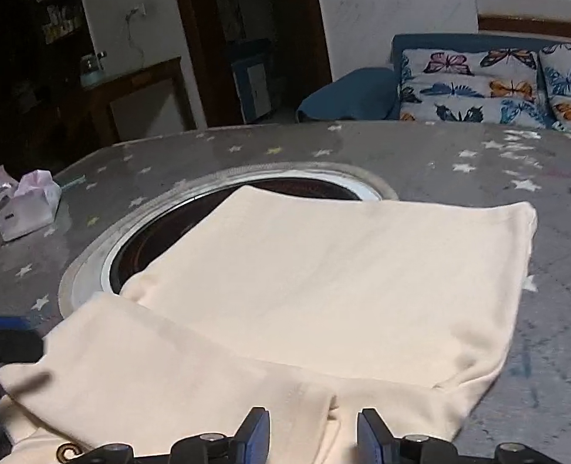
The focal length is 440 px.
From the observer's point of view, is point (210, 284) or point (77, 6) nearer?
point (210, 284)

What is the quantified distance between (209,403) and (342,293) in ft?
0.379

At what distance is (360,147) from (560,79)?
5.222ft

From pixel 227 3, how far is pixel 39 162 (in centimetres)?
213.5

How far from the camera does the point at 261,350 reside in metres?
0.239

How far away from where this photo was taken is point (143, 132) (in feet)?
9.607

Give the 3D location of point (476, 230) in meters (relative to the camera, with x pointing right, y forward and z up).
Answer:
(0.138, 0.298, 0.005)

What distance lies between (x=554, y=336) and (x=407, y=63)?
6.292 feet

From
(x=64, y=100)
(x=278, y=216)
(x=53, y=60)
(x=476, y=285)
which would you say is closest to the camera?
(x=476, y=285)

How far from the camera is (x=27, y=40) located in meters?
3.147

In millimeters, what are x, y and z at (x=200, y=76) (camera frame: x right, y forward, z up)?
(-539, 2627, 1002)

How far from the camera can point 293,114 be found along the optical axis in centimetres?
363.3

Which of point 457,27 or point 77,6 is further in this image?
point 77,6

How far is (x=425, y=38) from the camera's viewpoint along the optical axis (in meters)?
1.871

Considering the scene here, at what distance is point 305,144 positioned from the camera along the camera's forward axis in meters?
0.591

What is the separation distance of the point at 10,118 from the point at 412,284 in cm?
445.1

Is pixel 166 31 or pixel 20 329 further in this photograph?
pixel 166 31

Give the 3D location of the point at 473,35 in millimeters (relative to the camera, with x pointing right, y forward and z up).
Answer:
(844, 1772, 962)

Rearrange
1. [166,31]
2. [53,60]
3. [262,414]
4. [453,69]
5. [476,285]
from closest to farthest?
1. [262,414]
2. [476,285]
3. [453,69]
4. [166,31]
5. [53,60]

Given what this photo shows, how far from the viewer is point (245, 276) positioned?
12.41 inches

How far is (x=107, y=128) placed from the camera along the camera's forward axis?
2206 mm

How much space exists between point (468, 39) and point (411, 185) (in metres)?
1.765

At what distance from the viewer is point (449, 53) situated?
69.73 inches
